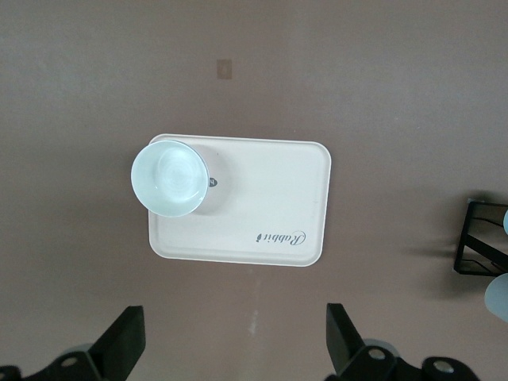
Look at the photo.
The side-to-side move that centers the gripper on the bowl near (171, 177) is 13.1 cm to the left.
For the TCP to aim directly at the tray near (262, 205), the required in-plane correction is 2.0 cm to the right and 0.9 cm up.
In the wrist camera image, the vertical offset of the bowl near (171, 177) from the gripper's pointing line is 5.9 cm up.
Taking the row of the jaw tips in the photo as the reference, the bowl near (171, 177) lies above it.
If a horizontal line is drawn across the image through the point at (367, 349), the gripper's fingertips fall above it.
